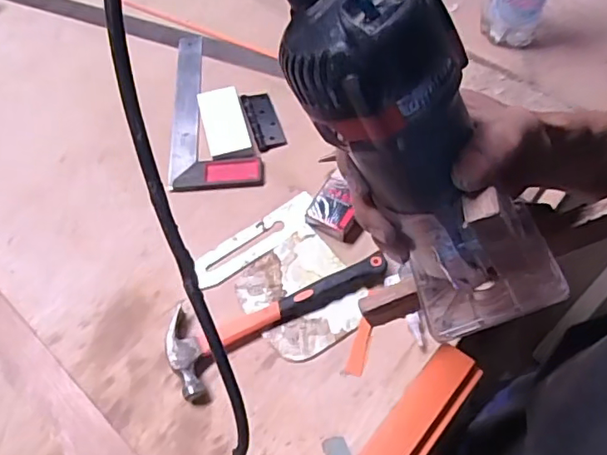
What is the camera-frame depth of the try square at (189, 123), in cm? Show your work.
Opposite edges: (197, 36), (196, 191)
Actual size across the line of sight ≈ 22.6 cm
Size in the image = √((197 − 196)² + (191 − 36)²) = 155 px
Focal length ≈ 550 px
Depth = focal length × actual size ÷ size in the image = 550 × 22.6 ÷ 155 = 80.2 cm
